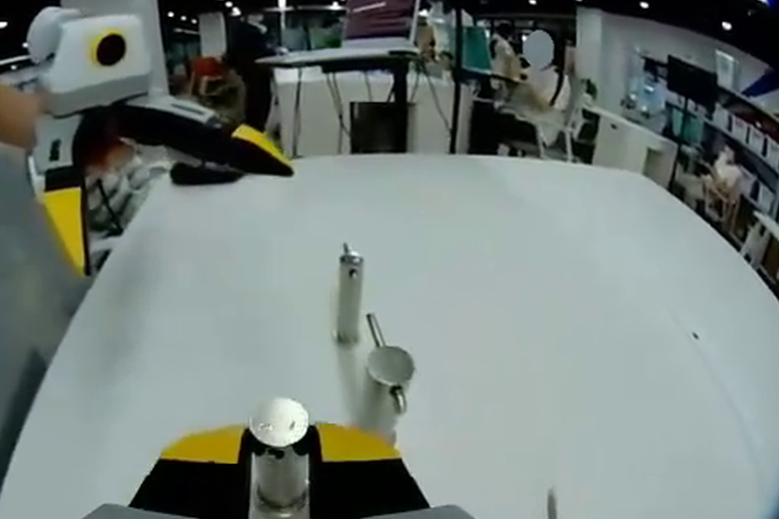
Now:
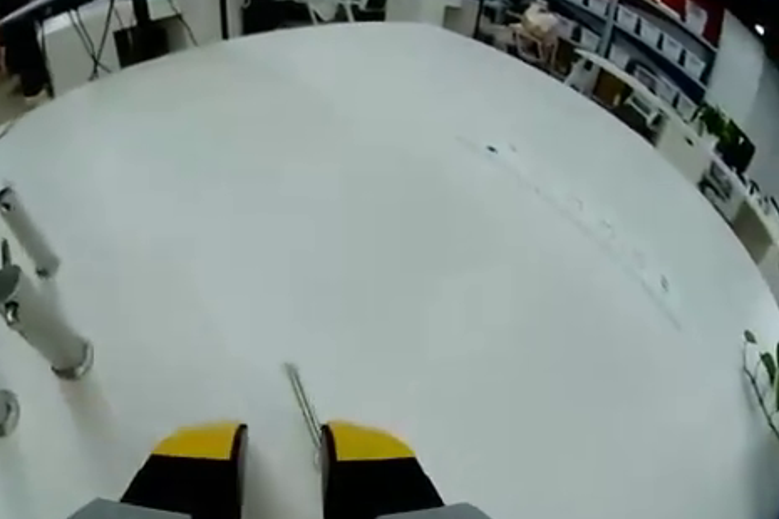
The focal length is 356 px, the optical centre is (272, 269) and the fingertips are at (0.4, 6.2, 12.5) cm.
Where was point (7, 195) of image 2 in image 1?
[352, 261]
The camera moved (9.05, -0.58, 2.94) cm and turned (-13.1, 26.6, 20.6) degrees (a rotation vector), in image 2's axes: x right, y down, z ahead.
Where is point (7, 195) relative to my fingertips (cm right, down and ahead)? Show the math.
In image 1: (352, 261)
Lens distortion: too large to triangulate
Depth by eye ≈ 15.0 cm
Right of the camera ≈ -14.3 cm
Down from the camera ≈ -4.0 cm
Offset = (right, down, depth) - fingertips = (-14.3, -4.0, 15.0) - (0.4, 6.2, 12.5) = (-14.7, -10.2, 2.5) cm
Would closing now pinch that exact spot? no
